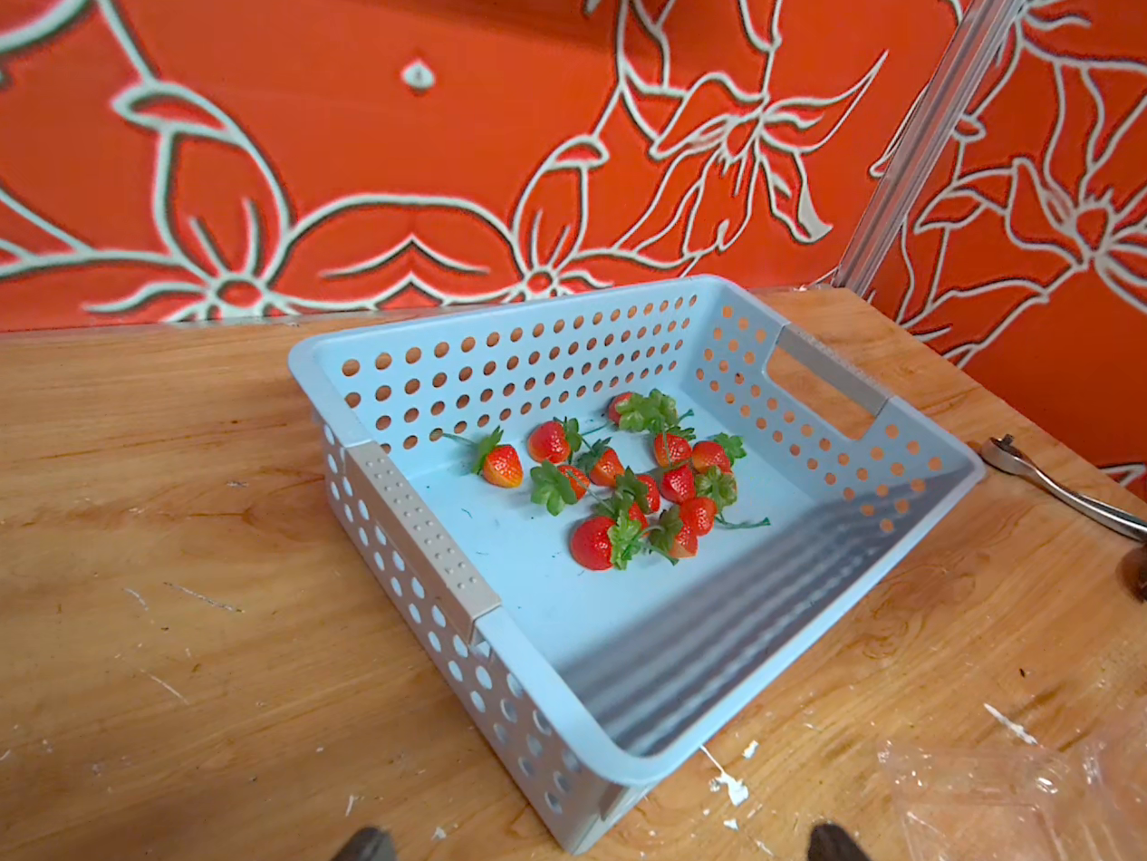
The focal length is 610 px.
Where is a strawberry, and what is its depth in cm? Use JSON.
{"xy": [605, 540], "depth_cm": 31.7}
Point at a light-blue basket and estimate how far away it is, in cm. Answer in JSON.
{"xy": [600, 669], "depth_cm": 27.6}
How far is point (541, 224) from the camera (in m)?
0.495
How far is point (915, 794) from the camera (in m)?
0.277
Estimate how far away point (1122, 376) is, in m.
0.603
